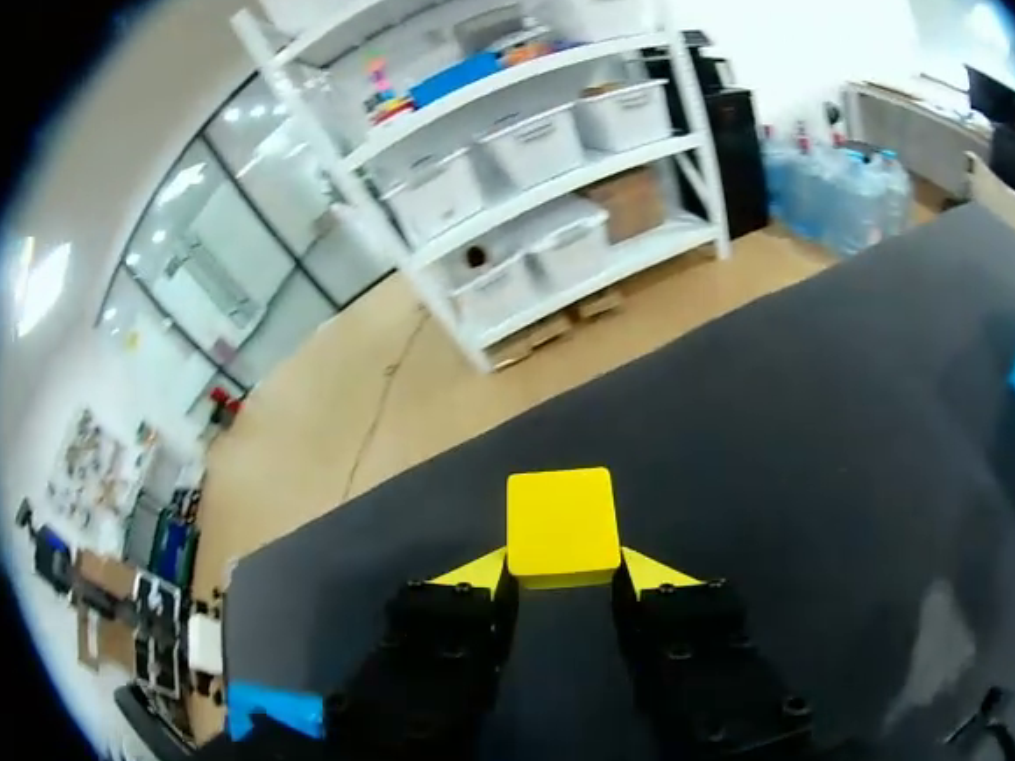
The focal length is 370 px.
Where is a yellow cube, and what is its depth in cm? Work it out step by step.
Pixel: (565, 544)
Endpoints: (507, 533), (616, 525)
Size in the image = √((616 − 507)² + (533 − 525)²) = 109 px
Physical size ≈ 3.1 cm
Depth = focal length × physical size ÷ size in the image = 370 × 3.1 ÷ 109 = 10.5 cm
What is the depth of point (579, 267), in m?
1.270
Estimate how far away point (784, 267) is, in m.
1.249
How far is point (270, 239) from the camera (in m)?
1.979
